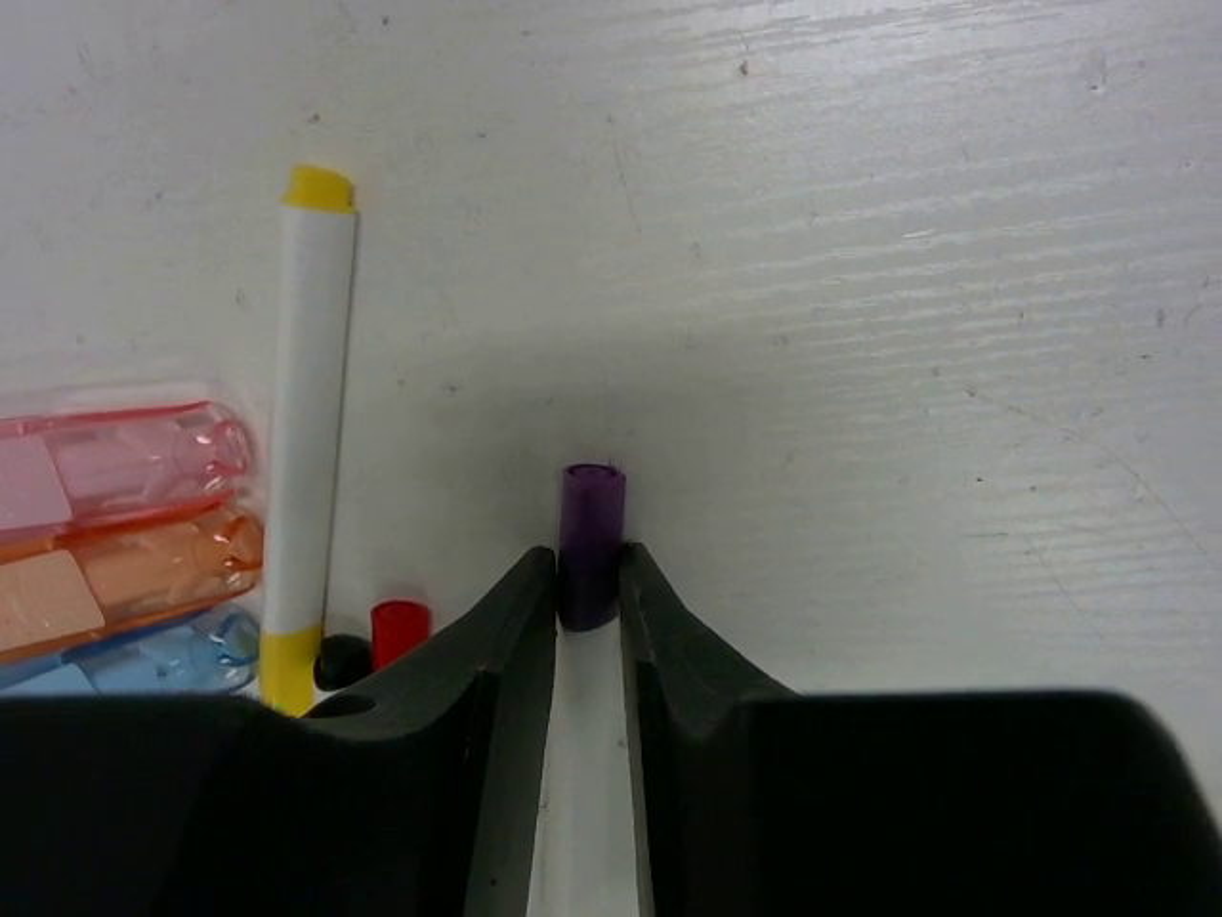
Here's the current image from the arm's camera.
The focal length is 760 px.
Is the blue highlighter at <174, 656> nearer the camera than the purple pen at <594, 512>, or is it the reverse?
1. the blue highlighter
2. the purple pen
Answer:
2. the purple pen
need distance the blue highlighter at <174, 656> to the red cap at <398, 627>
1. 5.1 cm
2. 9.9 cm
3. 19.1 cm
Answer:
1. 5.1 cm
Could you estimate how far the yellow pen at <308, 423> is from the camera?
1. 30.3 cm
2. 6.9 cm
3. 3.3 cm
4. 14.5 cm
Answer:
4. 14.5 cm
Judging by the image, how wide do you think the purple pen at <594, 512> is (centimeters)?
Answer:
1.2 cm
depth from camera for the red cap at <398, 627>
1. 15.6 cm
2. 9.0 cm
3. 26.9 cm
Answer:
1. 15.6 cm
